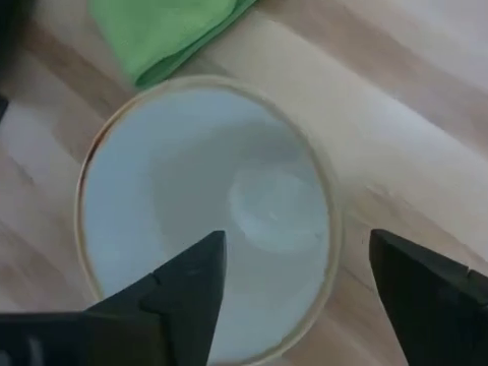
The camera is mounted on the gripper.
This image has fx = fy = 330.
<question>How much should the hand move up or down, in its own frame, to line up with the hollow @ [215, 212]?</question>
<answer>Down by 3.5 cm.</answer>
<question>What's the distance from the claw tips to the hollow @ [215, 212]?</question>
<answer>11.0 cm.</answer>
